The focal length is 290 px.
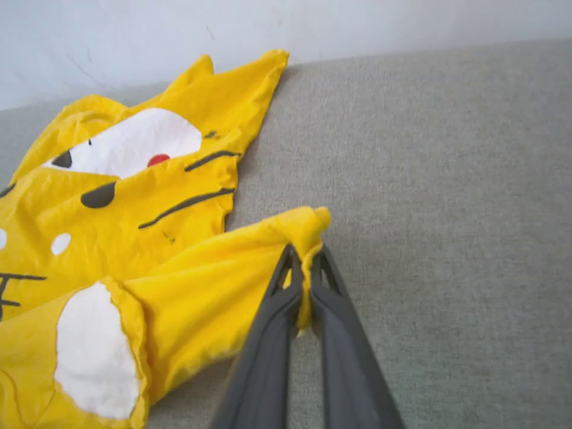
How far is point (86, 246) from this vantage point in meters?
0.22

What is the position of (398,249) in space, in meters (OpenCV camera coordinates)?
(0.069, 0.022, 0.175)

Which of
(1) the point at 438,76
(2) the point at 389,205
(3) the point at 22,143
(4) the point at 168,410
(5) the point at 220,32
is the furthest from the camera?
(5) the point at 220,32

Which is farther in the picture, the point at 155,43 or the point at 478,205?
the point at 155,43

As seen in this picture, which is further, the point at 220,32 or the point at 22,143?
the point at 220,32

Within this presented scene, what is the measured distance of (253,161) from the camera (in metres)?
0.24

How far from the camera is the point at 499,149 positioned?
198mm

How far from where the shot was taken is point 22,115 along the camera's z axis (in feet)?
1.41

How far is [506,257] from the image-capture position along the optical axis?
159mm

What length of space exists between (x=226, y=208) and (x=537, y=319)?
0.20m

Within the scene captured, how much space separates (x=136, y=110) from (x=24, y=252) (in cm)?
15.4

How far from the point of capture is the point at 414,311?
157 millimetres

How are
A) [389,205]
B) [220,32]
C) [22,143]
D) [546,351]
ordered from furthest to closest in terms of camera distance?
[220,32]
[22,143]
[389,205]
[546,351]

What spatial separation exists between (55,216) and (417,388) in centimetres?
27.8

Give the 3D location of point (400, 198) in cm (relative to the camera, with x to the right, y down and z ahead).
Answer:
(7.7, -1.1, 19.4)

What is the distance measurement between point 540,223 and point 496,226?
1.04 inches

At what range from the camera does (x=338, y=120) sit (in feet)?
0.82

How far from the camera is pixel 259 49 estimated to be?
441 millimetres

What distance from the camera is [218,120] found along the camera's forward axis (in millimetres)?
283

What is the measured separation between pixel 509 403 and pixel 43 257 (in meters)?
0.31

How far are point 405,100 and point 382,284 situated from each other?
16.8 cm

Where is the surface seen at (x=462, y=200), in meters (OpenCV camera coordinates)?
(0.115, -0.009, 0.183)

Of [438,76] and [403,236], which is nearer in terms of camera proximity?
[403,236]
